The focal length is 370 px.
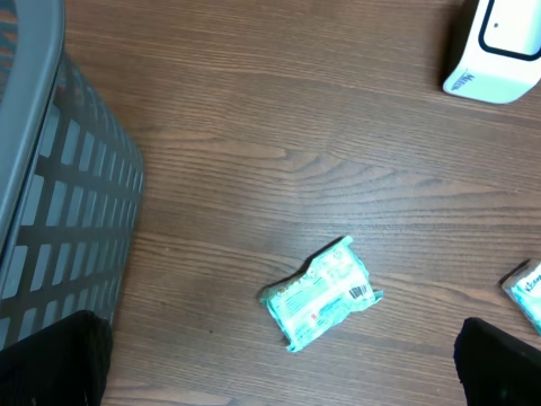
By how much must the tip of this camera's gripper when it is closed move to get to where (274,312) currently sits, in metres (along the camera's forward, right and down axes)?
(0.279, 0.002, 0.078)

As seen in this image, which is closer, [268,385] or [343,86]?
[268,385]

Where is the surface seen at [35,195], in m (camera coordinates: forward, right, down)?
(0.183, -0.116, -0.004)

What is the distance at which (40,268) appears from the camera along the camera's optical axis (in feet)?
0.654

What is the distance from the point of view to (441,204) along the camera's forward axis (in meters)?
0.423

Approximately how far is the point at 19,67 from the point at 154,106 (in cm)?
29.9

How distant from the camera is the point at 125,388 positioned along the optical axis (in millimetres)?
400

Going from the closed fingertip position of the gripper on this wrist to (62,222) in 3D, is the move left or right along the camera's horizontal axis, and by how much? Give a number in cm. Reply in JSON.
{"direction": "left", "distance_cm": 12.3}

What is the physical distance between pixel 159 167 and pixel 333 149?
0.662 ft

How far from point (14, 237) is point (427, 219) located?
39.3 cm

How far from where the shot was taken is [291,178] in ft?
1.391

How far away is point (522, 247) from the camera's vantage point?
419 mm

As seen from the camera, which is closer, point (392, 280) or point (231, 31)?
point (392, 280)

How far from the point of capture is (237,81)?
0.435 m

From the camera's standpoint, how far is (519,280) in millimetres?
393

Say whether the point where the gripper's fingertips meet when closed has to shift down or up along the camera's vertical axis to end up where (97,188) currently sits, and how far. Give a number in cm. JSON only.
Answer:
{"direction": "up", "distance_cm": 4.4}

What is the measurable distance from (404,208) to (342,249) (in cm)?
9.5

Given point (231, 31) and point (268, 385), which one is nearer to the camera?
point (268, 385)

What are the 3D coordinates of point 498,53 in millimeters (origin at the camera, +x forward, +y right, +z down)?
(373, 239, -156)

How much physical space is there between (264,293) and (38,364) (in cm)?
32.5

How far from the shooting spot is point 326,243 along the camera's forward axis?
0.417 metres

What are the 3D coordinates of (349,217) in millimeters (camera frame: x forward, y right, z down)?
(420, 92, 16)

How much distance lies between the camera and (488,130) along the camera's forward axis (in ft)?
1.419

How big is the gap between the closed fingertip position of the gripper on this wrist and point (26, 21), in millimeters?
148

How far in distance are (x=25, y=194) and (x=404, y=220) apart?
0.369 meters
